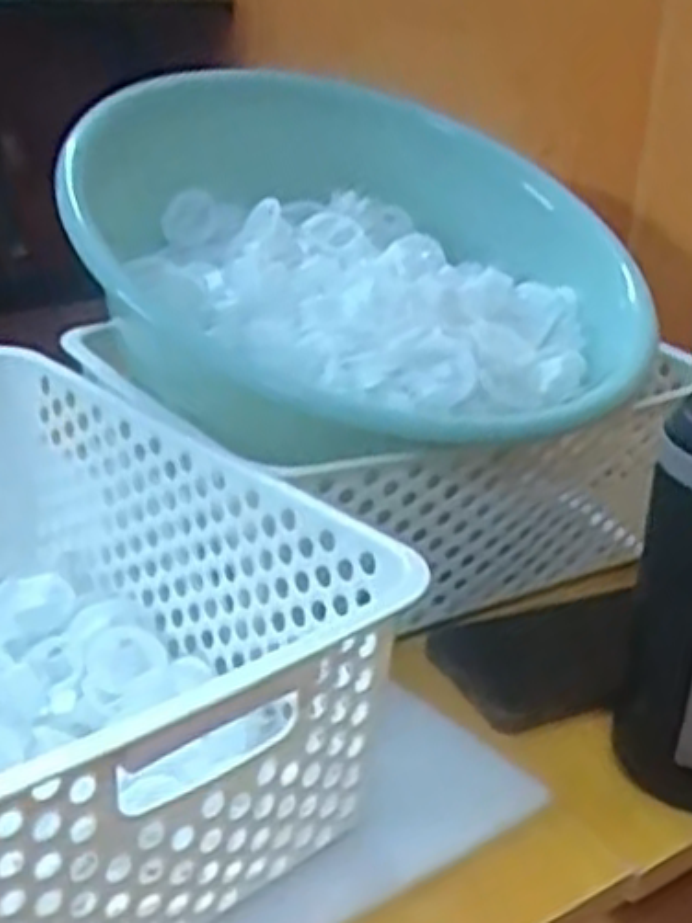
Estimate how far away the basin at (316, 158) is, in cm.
70.3
